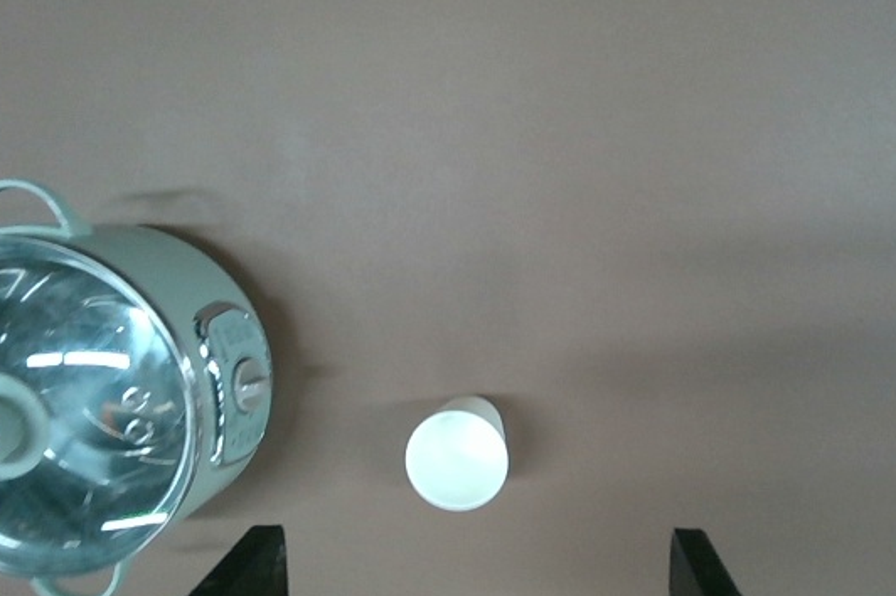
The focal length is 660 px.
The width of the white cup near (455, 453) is 3.0 inches.
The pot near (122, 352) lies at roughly 20.4 inches from the camera.
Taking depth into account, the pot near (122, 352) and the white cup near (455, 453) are 11.1 inches apart.
